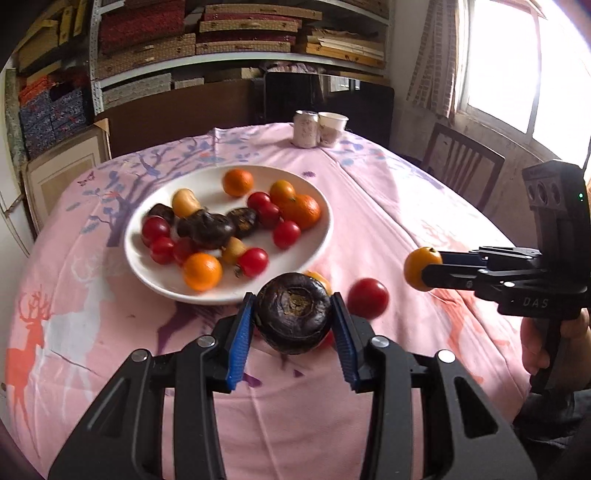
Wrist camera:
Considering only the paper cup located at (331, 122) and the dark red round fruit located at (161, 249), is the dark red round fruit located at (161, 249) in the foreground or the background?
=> The foreground.
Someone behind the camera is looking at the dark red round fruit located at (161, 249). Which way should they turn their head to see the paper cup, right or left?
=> Right.
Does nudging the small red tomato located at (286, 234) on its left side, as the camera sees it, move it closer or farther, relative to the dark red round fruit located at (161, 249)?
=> Farther.
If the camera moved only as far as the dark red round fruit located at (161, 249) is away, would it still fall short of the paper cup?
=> Yes.
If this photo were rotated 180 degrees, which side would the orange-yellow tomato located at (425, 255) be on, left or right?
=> Left.
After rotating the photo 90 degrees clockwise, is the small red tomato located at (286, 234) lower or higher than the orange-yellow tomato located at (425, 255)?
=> Higher.
